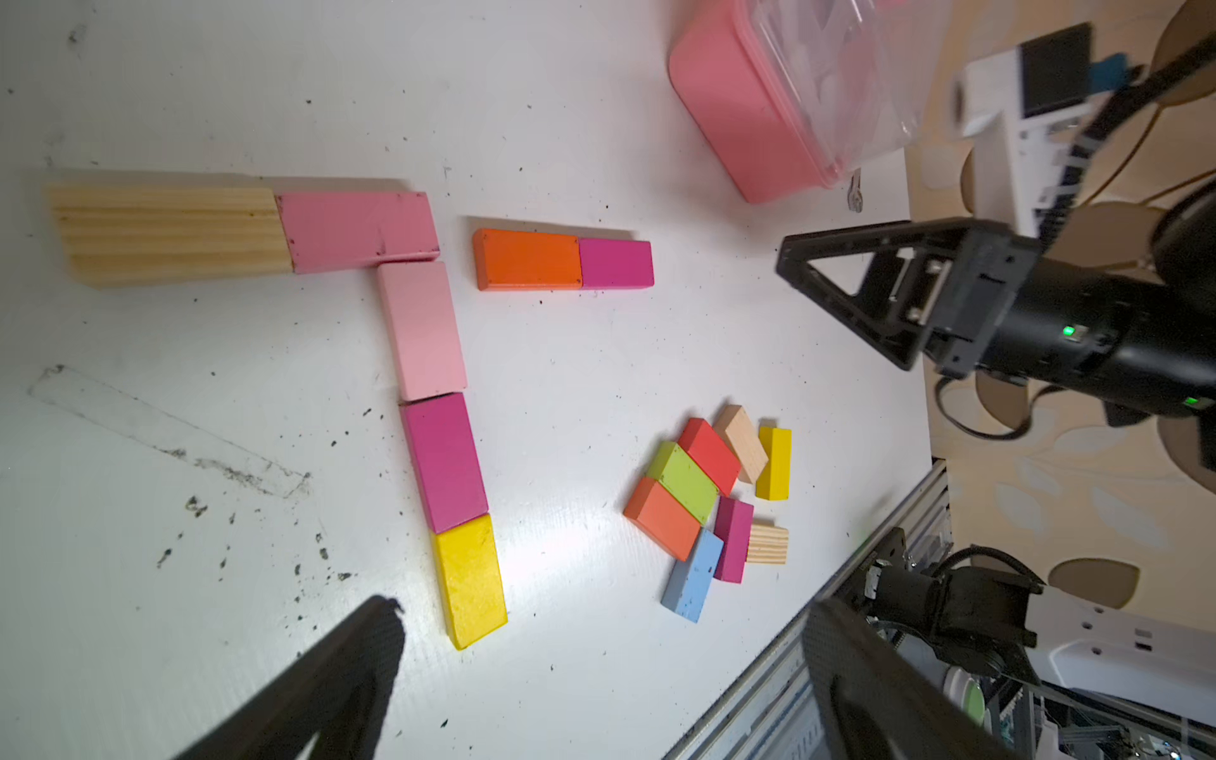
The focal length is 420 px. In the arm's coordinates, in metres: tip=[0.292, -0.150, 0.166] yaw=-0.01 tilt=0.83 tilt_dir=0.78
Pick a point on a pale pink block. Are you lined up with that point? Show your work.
Pale pink block: pixel (348, 230)
Going straight down, the gripper lands at: (431, 510)
Error right in the picture ≈ -0.040 m
Error up in the picture ≈ 0.120 m
Picture right, in the arm's axes = (cos(yaw), sin(yaw)) = (cos(-0.01), sin(-0.01)) = (1.000, -0.010)
Picture up, in the arm's axes = (-sin(yaw), cos(yaw)) = (0.010, 1.000)
Move = error right × picture right + error up × picture up = -0.040 × (1.000, -0.010) + 0.120 × (0.010, 1.000) = (-0.039, 0.120) m
Goal = tip + move = (0.292, -0.150) + (-0.039, 0.120) = (0.253, -0.030) m
Distance to move = √((-0.039)² + 0.120²) = 0.126 m
Lined up (within 0.02 m)? 0.126 ≥ 0.02, so no
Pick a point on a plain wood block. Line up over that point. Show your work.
Plain wood block: pixel (141, 235)
Going straight down, the gripper lands at: (431, 510)
Error right in the picture ≈ -0.102 m
Error up in the picture ≈ 0.103 m
Picture right, in the arm's axes = (cos(yaw), sin(yaw)) = (cos(-0.01), sin(-0.01)) = (1.000, -0.010)
Picture up, in the arm's axes = (-sin(yaw), cos(yaw)) = (0.010, 1.000)
Move = error right × picture right + error up × picture up = -0.102 × (1.000, -0.010) + 0.103 × (0.010, 1.000) = (-0.101, 0.104) m
Goal = tip + move = (0.292, -0.150) + (-0.101, 0.104) = (0.191, -0.046) m
Distance to move = √((-0.101)² + 0.104²) = 0.145 m
Already lined up (within 0.02 m)? 0.145 ≥ 0.02, so no
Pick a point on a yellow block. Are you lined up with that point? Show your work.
Yellow block: pixel (466, 555)
Going straight down, the gripper lands at: (431, 510)
Error right in the picture ≈ 0.018 m
Error up in the picture ≈ -0.023 m
Picture right, in the arm's axes = (cos(yaw), sin(yaw)) = (cos(-0.01), sin(-0.01)) = (1.000, -0.010)
Picture up, in the arm's axes = (-sin(yaw), cos(yaw)) = (0.010, 1.000)
Move = error right × picture right + error up × picture up = 0.018 × (1.000, -0.010) + (-0.023) × (0.010, 1.000) = (0.018, -0.023) m
Goal = tip + move = (0.292, -0.150) + (0.018, -0.023) = (0.310, -0.173) m
Distance to move = √(0.018² + (-0.023)²) = 0.029 m
Lined up (within 0.02 m)? 0.029 ≥ 0.02, so no
